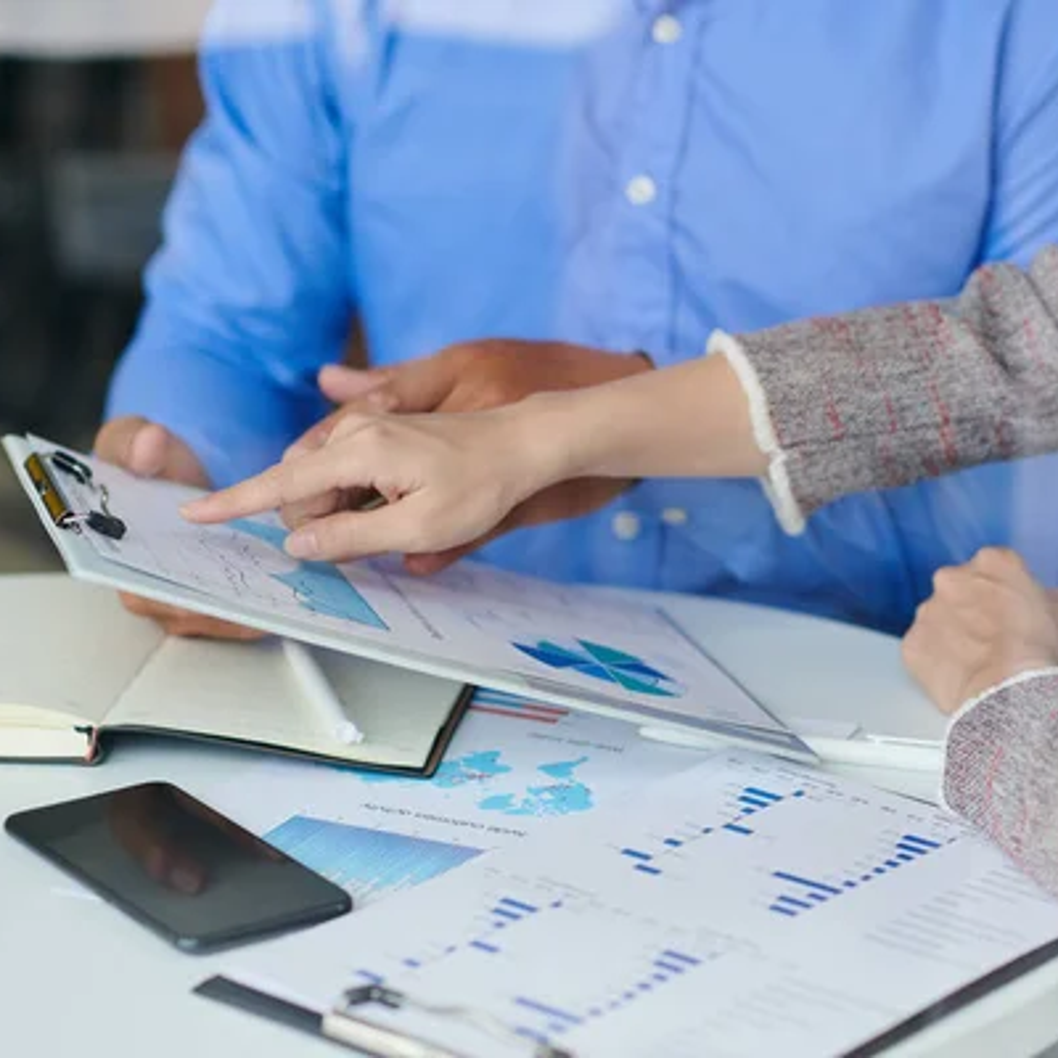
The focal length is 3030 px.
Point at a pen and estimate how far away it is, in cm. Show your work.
Location: (321, 694)
Endpoints: (286, 641), (353, 744)
Apparent size = sqrt((353 - 286)^2 + (744 - 641)^2) = 123 px
Real size ≈ 5.2 cm
Distance from the camera = focal length * real size / apparent size = 3030 * 5.2 / 123 = 128.1 cm
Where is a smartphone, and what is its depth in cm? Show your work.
Location: (178, 866)
Endpoints: (11, 815), (347, 911)
Apparent size = sqrt((347 - 11)^2 + (911 - 815)^2) = 349 px
Real size ≈ 13.1 cm
Distance from the camera = focal length * real size / apparent size = 3030 * 13.1 / 349 = 113.7 cm
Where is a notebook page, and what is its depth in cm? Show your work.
Location: (281, 702)
Endpoints: (130, 686), (448, 718)
Apparent size = sqrt((448 - 130)^2 + (718 - 686)^2) = 320 px
Real size ≈ 13.7 cm
Distance from the camera = focal length * real size / apparent size = 3030 * 13.7 / 320 = 129.7 cm
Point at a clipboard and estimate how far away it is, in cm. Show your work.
Location: (416, 651)
Endpoints: (27, 493), (813, 755)
Apparent size = sqrt((813 - 27)^2 + (755 - 493)^2) = 829 px
Real size ≈ 34.0 cm
Distance from the camera = focal length * real size / apparent size = 3030 * 34.0 / 829 = 124.3 cm
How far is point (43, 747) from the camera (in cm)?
124.8
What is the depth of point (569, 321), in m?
1.686
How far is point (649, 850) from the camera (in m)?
1.165
